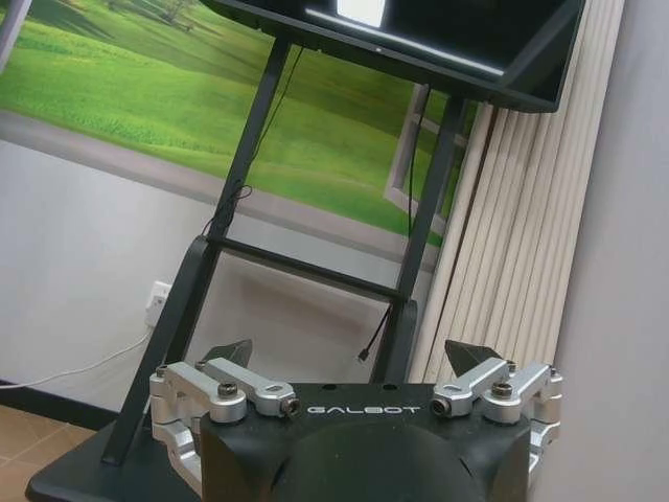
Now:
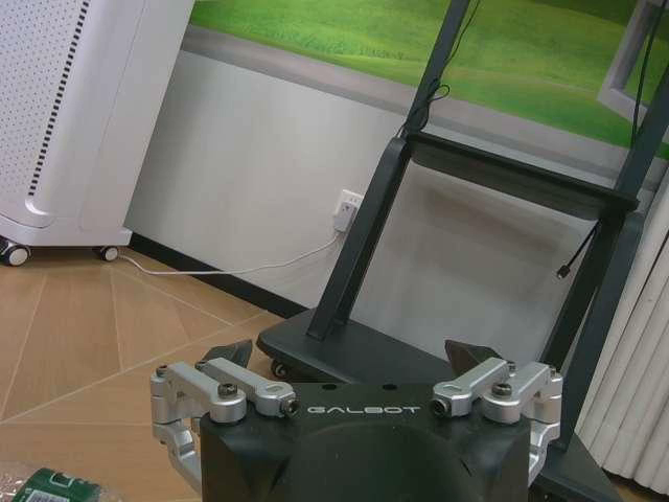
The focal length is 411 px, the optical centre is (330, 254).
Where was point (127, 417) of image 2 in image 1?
out of view
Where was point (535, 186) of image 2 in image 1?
[330, 281]
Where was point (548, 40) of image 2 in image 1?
[340, 144]
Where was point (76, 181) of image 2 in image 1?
out of view
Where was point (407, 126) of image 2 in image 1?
[214, 221]
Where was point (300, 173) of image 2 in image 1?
[107, 264]
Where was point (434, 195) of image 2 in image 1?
[249, 283]
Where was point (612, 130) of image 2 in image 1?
[395, 221]
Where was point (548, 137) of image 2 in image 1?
[347, 227]
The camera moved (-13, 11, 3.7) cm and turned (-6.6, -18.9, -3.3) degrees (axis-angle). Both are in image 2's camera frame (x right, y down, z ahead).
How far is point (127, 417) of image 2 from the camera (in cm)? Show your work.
Same point in image 1: out of view, so can't triangulate
Depth by eye ≈ 56.5 cm
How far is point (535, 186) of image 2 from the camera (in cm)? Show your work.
Same point in image 1: (330, 281)
Lens distortion: small
Corrected for the turn = (330, 281) rotated by (6.6, 18.9, 3.3) degrees = (470, 237)
Parallax in x = 470 - 535 = -65 px
Pixels from centre = 470 - 330 = 140 px
Depth = (focal length × move right - pixels from centre × move ahead) / parallax = (411 × (-13) - 140 × 3.7) / (-65) = (-5343 - 518) / (-65) = -5861 / (-65) = 90.2 cm
